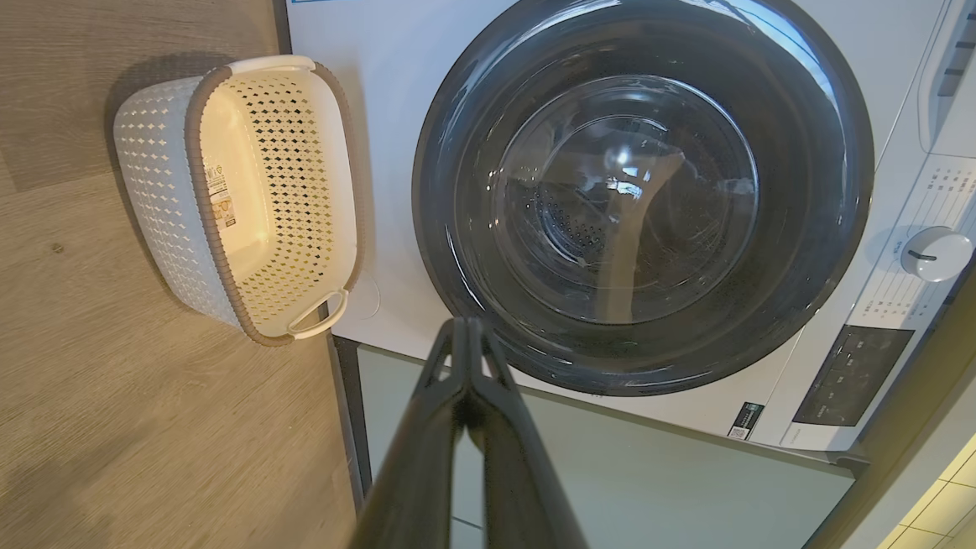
- How far is the basket at (231, 143) to the washing machine at (678, 167) (cm)? Number only.
= 57.3
- For the basket, is its width over 56 centimeters?
= nope
- Camera-wise, the basket or the knob, which is closer?
= knob
